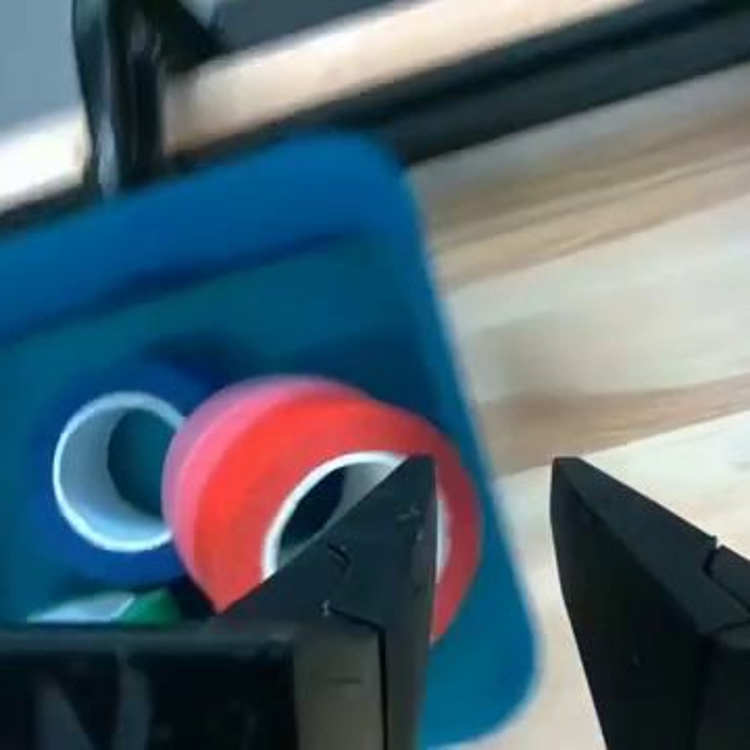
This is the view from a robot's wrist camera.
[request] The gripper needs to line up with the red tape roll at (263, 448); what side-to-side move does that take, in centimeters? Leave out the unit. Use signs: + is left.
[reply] 4.5
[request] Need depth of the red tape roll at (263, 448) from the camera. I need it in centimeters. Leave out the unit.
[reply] 13.8
